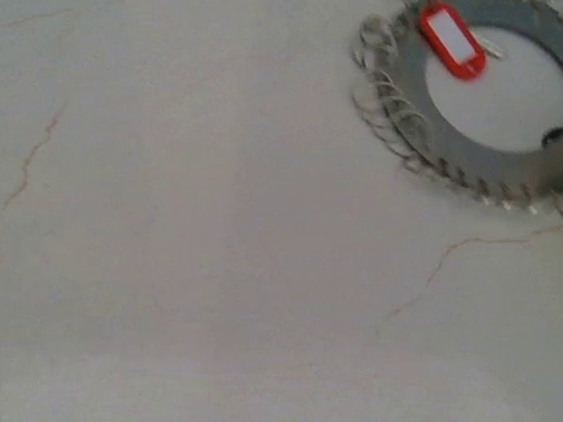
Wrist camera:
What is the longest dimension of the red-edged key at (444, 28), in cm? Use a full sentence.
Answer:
The span of the red-edged key at (444, 28) along its longest direction is 5.1 cm.
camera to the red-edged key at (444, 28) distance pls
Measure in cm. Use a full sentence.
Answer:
The z-distance from the camera to the red-edged key at (444, 28) is 34.2 cm.
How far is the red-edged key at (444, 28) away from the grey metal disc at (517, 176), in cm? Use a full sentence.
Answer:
A string stretched from the red-edged key at (444, 28) to the grey metal disc at (517, 176) would measure 9.6 cm.
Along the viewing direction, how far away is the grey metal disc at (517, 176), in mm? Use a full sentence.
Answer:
The camera sees the grey metal disc at (517, 176) at a depth of 319 mm.
